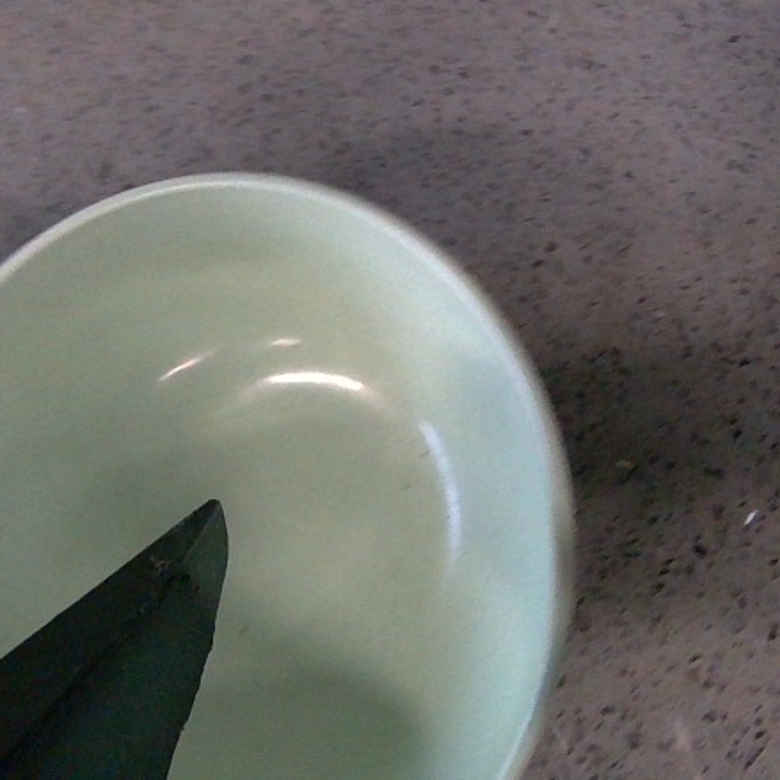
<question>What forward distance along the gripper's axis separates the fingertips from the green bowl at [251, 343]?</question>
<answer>5.8 cm</answer>
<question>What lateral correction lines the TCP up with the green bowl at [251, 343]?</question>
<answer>4.9 cm to the left</answer>
